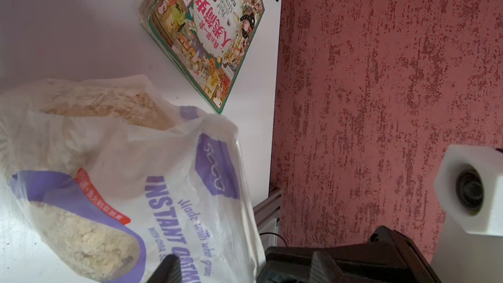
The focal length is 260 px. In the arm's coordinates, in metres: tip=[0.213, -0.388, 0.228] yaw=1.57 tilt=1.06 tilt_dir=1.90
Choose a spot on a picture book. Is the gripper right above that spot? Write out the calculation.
Picture book: at (203, 13)
Spot straight below the gripper: (125, 212)
Offset right in the image ≈ 0.224 m
Offset up in the image ≈ 0.132 m
Image right, in the arm's axes = (cos(yaw), sin(yaw)) = (cos(1.57), sin(1.57)) = (0.001, 1.000)
Image up, in the arm's axes = (-sin(yaw), cos(yaw)) = (-1.000, 0.001)
Move = offset right × image right + offset up × image up = 0.224 × (0.001, 1.000) + 0.132 × (-1.000, 0.001) = (-0.132, 0.224) m
Goal = tip + move = (0.213, -0.388) + (-0.132, 0.224) = (0.081, -0.164) m
Distance to move = √((-0.132)² + 0.224²) = 0.260 m
Lined up (within 0.02 m)? 0.260 ≥ 0.02, so no
